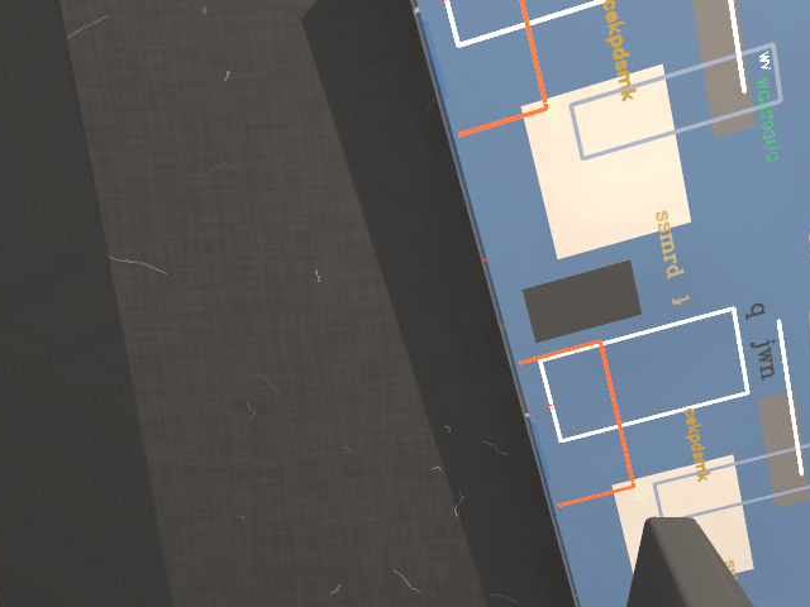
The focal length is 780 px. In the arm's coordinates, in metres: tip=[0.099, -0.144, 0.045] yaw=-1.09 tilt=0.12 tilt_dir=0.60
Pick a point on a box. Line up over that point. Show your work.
Box: at (711, 276)
Where the gripper would land: (350, 335)
Gap right in the image ~ 0.091 m
Gap up in the image ~ 0.029 m
Image right, in the arm's axes = (cos(yaw), sin(yaw)) = (cos(-1.09), sin(-1.09)) = (0.462, -0.887)
Image up, in the arm's axes = (-sin(yaw), cos(yaw)) = (0.887, 0.462)
Move = gap right * image right + gap up * image up = 0.091 * (0.462, -0.887) + 0.029 * (0.887, 0.462) = (0.068, -0.067) m
Target = tip + move = (0.099, -0.144) + (0.068, -0.067) = (0.167, -0.211) m
Distance to move = sqrt(0.068**2 + (-0.067)**2) = 0.095 m
Lined up to begin with (within 0.02 m)? 0.095 >= 0.02, so no
